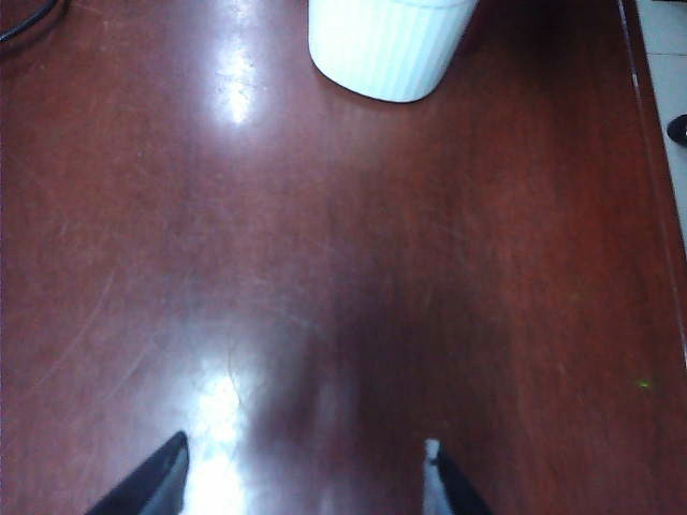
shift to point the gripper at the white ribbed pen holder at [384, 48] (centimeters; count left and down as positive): (-2, -5)
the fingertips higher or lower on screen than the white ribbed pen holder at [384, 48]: lower
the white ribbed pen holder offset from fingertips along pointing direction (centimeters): 20
